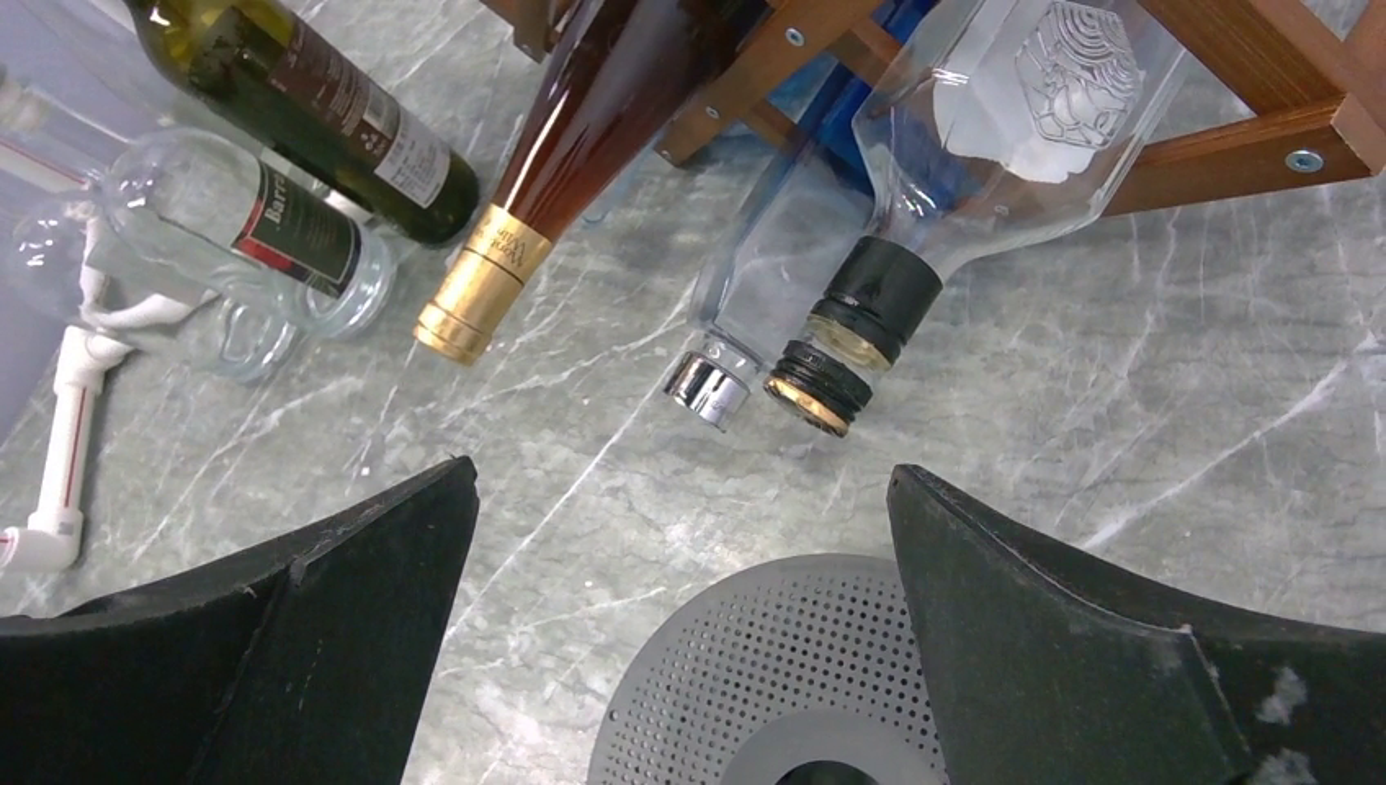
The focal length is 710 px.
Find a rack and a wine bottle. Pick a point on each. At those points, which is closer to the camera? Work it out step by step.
Rack: pixel (1306, 74), depth ≈ 16.0 cm
Wine bottle: pixel (232, 49), depth ≈ 37.6 cm
Comparison: 16.0 < 37.6
Answer: rack
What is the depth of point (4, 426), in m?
0.714
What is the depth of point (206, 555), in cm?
52.5
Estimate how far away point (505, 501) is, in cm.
42.7
